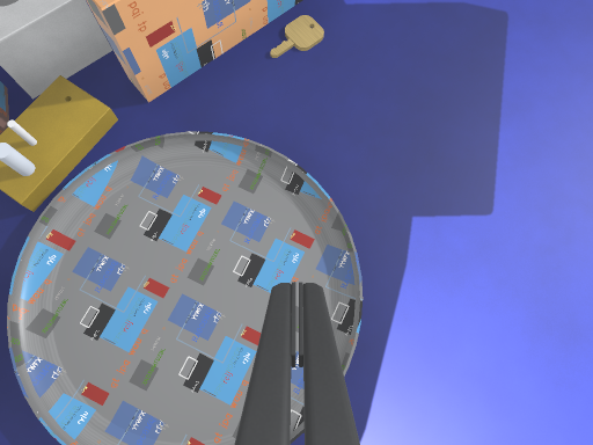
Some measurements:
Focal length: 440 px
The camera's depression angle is 73°.
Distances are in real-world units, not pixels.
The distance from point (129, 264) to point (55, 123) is 11 centimeters.
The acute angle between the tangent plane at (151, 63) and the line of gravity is 0°.
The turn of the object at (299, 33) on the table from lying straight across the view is 40°.
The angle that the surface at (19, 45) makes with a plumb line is 0°.
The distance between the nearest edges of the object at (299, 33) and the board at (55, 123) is 12 centimeters.
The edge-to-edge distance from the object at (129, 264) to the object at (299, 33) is 8 centimeters.
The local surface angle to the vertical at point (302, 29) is 90°.
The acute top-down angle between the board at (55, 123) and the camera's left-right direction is 56°.
